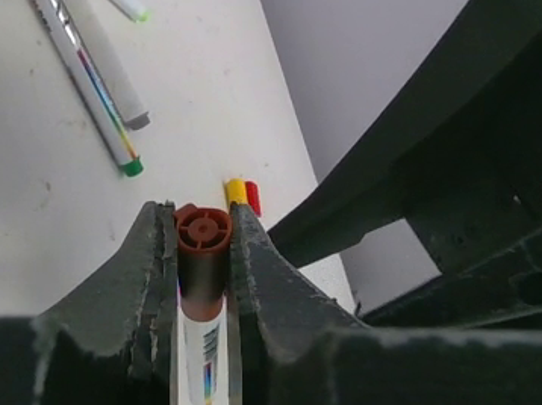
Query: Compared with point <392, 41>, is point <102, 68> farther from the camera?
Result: No
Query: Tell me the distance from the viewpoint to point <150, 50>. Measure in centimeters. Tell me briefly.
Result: Roughly 33 centimetres from the viewpoint.
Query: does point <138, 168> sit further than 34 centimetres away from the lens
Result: No
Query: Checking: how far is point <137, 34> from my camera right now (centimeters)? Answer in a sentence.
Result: The camera is 32 centimetres from point <137, 34>.
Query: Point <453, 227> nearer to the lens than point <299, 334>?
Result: No
